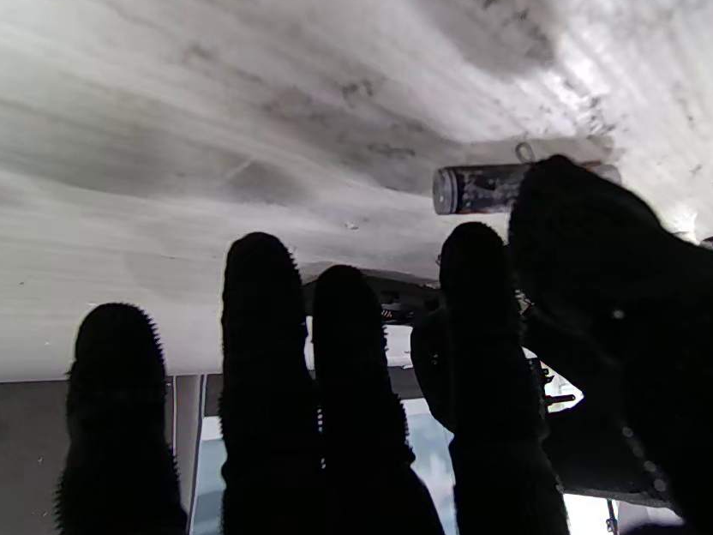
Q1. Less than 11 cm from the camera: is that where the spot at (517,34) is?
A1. yes

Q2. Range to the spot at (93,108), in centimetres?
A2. approx. 7.7 cm

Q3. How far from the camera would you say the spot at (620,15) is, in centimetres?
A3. approx. 6.4 cm

